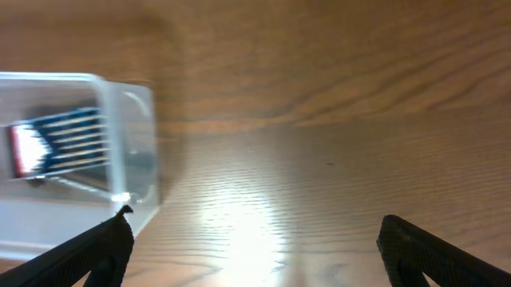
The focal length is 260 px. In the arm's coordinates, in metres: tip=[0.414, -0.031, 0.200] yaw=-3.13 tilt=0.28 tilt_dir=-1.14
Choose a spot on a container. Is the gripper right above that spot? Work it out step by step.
Container: at (57, 204)
Where the gripper would land: (275, 141)
Offset right in the image ≈ -0.306 m
Offset up in the image ≈ -0.099 m
Image right, in the arm's axes = (cos(yaw), sin(yaw)) = (cos(-3.13), sin(-3.13)) = (-1.000, -0.012)
Image up, in the arm's axes = (-sin(yaw), cos(yaw)) = (0.012, -1.000)
Move = offset right × image right + offset up × image up = -0.306 × (-1.000, -0.012) + (-0.099) × (0.012, -1.000) = (0.305, 0.103) m
Goal = tip + move = (0.414, -0.031) + (0.305, 0.103) = (0.719, 0.072) m
Distance to move = √(0.305² + 0.103²) = 0.322 m
Lined up (within 0.02 m)? 0.322 ≥ 0.02, so no
